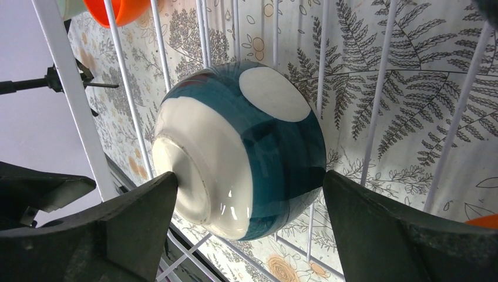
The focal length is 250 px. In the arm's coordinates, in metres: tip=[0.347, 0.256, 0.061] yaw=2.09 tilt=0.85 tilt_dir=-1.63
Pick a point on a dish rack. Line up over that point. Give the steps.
Dish rack: pixel (50, 13)
Going straight down, the gripper lands at: (250, 175)
Offset right in the picture ≈ -0.098 m
Offset up in the picture ≈ 0.087 m
Picture right, in the arm's axes = (cos(yaw), sin(yaw)) = (cos(2.09), sin(2.09)) = (-0.496, 0.868)
Picture up, in the arm's axes = (-sin(yaw), cos(yaw)) = (-0.868, -0.496)
Move = offset right × picture right + offset up × picture up = -0.098 × (-0.496, 0.868) + 0.087 × (-0.868, -0.496) = (-0.027, -0.128) m
Target = tip + move = (0.347, 0.256) + (-0.027, -0.128) = (0.320, 0.128) m
Length of the move = √((-0.027)² + (-0.128)²) = 0.131 m
Lined up already (within 0.02 m)? 0.131 ≥ 0.02, so no
